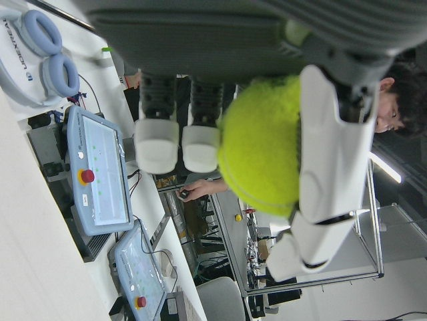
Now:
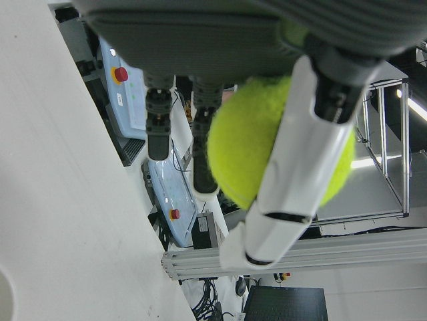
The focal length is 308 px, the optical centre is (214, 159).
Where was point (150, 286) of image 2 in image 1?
out of view
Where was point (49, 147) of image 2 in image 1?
[7, 265]
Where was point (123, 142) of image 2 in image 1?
[87, 239]
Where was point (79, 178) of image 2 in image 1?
[37, 290]
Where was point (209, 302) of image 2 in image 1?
out of view
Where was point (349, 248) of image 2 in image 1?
out of view
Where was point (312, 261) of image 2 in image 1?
out of view
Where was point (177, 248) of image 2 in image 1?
out of view
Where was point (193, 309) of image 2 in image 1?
out of view
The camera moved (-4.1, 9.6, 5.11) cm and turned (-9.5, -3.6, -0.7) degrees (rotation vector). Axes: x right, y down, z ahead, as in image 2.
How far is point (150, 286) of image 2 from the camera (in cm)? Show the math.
Match in image 1: out of view, so can't triangulate
Estimated depth ≈ 65.8 cm
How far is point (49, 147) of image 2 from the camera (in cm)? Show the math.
Match in image 1: (7, 265)
Lens distortion: small
Corrected for the turn = (7, 265) rotated by (9.5, 3.6, 0.7) degrees = (41, 205)
Disparity in y = 205 − 147 = 58 px
Pixels from centre = 205 − 159 = 46 px
Depth = (focal length × move down − pixels from centre × move ahead) / disparity = (308 × 9.6 − 46 × 5.11) / 58 = (2956.8 − 235.06) / 58 = 2721.74 / 58 = 46.9 cm
